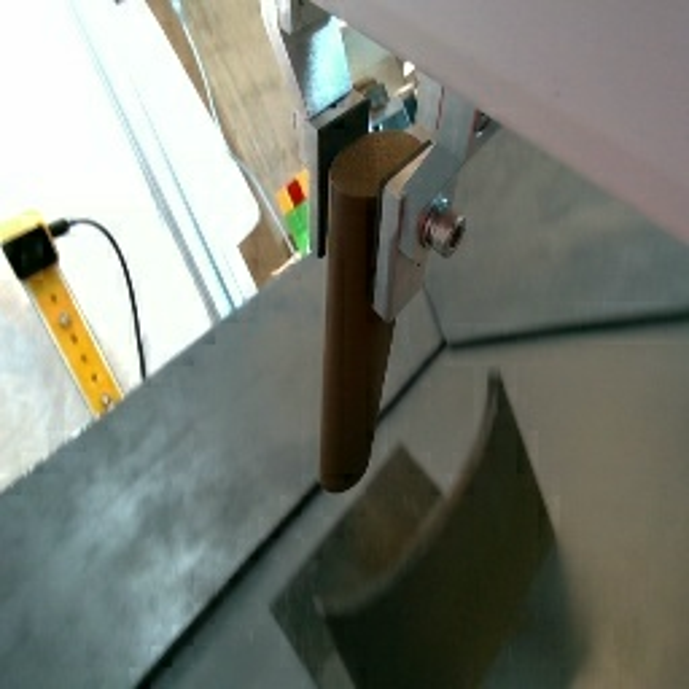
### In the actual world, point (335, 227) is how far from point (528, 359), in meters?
approx 0.299 meters

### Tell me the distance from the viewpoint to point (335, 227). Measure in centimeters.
Its depth is about 12.8 centimeters.

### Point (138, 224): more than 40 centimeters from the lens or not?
yep

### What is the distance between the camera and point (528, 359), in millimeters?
Point (528, 359) sits about 370 millimeters away.

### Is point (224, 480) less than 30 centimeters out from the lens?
nope

